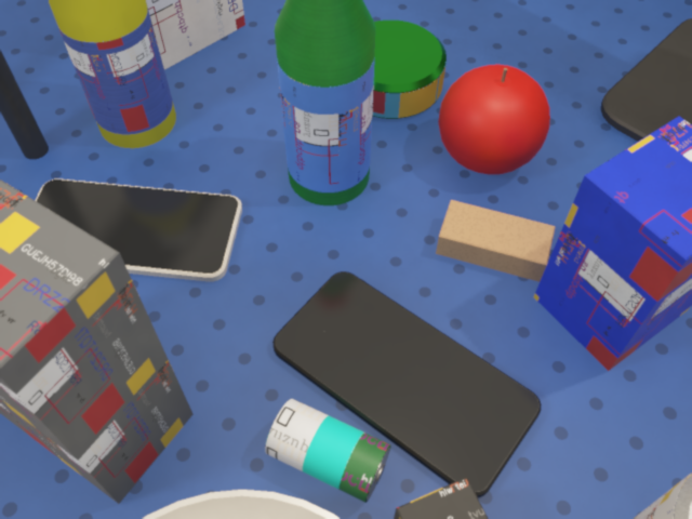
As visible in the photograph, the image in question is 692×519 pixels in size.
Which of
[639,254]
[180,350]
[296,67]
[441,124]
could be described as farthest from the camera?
[441,124]

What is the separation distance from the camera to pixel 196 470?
1.304ft

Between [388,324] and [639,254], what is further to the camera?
[388,324]

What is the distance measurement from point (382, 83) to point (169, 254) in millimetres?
201

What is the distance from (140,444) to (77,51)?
0.861 feet

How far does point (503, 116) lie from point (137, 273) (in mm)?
263

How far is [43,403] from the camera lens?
0.283m

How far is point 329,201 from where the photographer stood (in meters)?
0.502

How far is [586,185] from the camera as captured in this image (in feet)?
1.199

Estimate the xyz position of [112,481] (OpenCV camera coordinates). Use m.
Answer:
(-0.121, 0.116, 0.367)

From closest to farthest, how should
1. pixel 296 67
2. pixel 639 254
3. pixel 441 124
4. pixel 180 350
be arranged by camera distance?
pixel 639 254, pixel 296 67, pixel 180 350, pixel 441 124

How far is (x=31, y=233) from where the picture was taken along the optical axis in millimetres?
284

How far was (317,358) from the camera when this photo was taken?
1.405ft

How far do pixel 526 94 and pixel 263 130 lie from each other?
0.657 feet

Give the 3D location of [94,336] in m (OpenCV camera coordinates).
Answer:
(-0.104, 0.032, 0.292)

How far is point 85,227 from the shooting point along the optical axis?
48.4cm

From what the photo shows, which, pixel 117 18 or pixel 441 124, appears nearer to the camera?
pixel 117 18

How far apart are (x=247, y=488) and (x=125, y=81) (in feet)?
0.931

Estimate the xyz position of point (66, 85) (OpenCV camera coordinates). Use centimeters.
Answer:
(-22.8, -14.2, 57.7)

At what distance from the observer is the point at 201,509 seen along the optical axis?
1.128 ft

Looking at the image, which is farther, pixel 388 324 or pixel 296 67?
pixel 388 324

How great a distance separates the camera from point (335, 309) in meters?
0.448

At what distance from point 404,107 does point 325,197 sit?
10.4 centimetres
